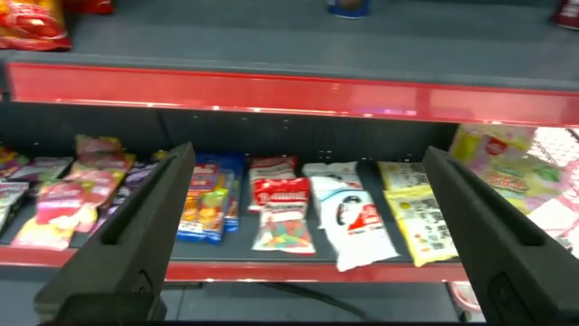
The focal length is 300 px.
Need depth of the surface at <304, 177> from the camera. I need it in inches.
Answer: 27.4 in.
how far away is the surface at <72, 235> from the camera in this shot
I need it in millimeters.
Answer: 619 mm.
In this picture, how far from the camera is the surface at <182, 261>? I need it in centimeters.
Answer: 59.6 cm.
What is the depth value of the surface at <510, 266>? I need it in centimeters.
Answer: 7.7 cm.
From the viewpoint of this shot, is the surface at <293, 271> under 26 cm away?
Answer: No.
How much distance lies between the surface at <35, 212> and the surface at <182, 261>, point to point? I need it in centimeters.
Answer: 35.8 cm.
